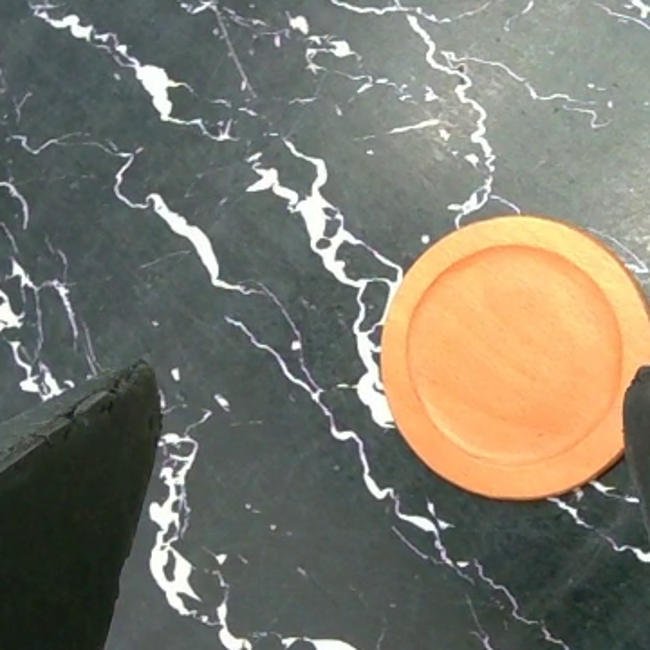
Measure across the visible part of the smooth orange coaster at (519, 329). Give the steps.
Physical span ≈ 8.9 cm
Opposite edges: (464, 486), (566, 224)
Span in pixels = √((566 − 464)² + (486 − 224)²) = 281 px
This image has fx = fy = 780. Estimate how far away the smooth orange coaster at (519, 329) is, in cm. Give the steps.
Distance from the camera = focal length × physical span ÷ span in pixels = 780 × 8.9 ÷ 281 = 24.7 cm
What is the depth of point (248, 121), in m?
0.304
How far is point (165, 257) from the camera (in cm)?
31.0
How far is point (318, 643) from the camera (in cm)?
26.7
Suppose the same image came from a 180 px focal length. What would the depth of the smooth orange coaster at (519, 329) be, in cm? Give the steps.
Distance from the camera = focal length × physical span ÷ span in pixels = 180 × 8.9 ÷ 281 = 5.7 cm
